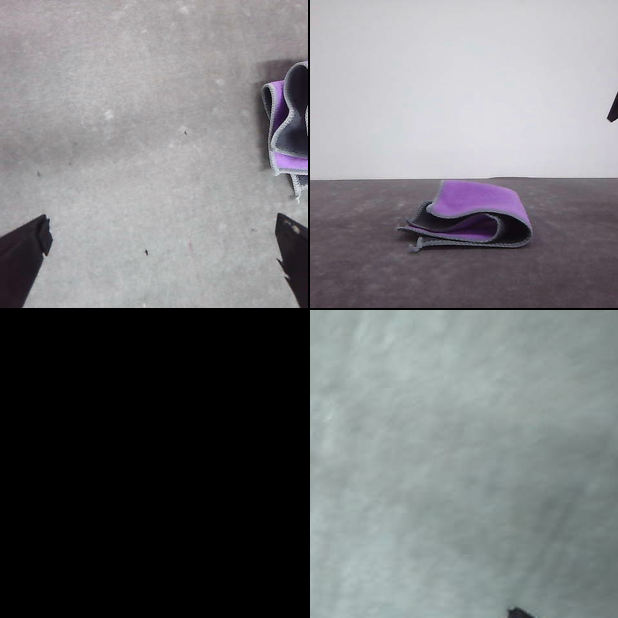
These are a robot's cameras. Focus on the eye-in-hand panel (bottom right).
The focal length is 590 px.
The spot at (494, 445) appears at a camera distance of 25 cm.
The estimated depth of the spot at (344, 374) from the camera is 28 cm.
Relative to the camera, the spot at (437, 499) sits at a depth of 25 cm.
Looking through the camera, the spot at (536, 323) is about 26 cm away.
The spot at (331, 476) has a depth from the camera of 27 cm.
